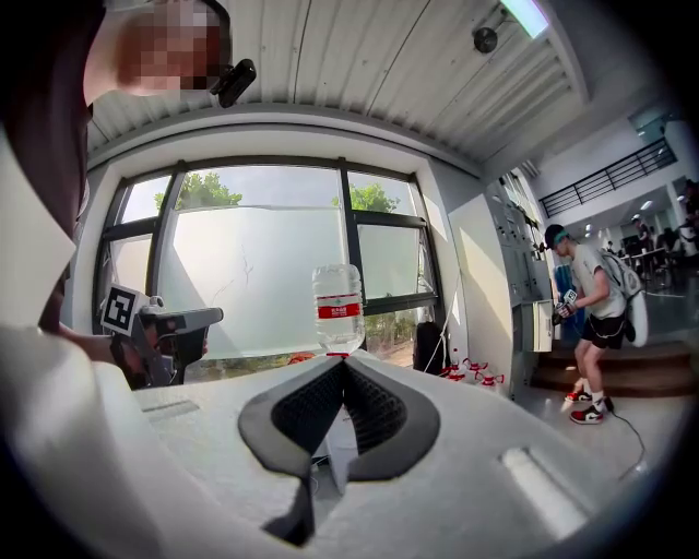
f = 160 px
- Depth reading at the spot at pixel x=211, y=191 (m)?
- 1.18 m
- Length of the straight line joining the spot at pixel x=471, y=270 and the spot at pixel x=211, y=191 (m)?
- 2.45 m
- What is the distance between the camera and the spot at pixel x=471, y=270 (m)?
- 1.23 m
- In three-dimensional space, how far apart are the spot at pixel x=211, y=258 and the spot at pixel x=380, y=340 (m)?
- 1.59 m
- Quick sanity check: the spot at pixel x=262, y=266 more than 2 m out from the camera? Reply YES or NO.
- NO
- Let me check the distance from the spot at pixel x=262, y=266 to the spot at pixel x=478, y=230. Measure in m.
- 1.78 m
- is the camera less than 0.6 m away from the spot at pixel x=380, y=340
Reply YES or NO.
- NO
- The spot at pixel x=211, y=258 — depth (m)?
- 1.11 m
